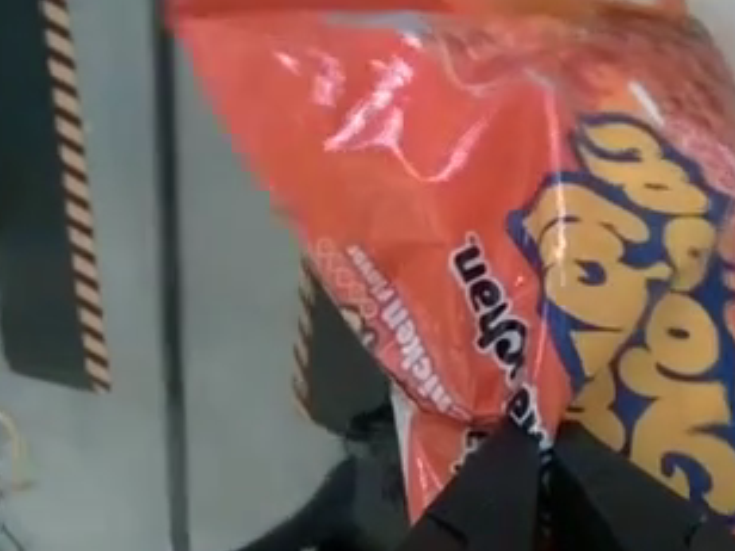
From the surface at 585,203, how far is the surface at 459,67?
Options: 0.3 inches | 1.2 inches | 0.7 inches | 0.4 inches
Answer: 1.2 inches
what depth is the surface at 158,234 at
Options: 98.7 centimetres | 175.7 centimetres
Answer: 175.7 centimetres
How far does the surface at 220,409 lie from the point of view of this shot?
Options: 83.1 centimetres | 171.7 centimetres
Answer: 171.7 centimetres
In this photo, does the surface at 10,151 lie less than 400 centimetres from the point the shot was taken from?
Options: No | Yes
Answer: Yes
